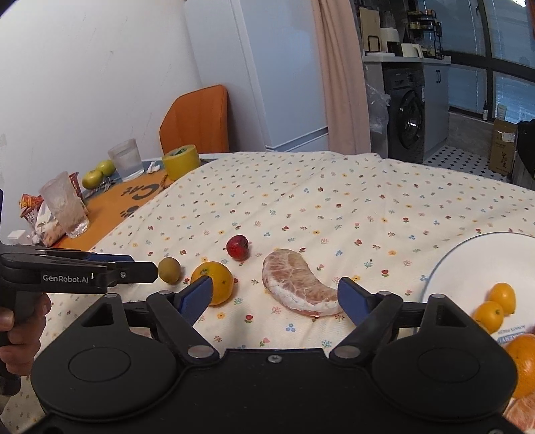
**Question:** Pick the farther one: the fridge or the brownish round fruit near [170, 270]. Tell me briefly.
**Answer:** The fridge, it's more distant.

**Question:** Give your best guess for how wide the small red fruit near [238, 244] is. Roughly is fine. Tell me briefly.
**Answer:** 2 centimetres or so.

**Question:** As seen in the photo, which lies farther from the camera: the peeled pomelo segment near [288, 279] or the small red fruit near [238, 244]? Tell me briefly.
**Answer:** The small red fruit is more distant.

